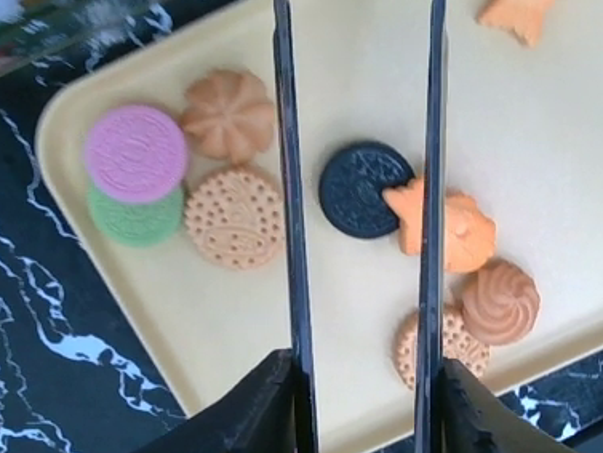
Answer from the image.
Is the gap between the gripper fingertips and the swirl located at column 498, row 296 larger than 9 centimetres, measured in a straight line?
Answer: Yes
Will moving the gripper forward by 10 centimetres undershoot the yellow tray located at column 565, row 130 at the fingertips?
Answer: Yes
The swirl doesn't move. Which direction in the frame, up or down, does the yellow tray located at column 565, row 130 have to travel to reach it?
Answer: Down
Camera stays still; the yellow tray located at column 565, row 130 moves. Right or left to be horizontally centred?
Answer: Left
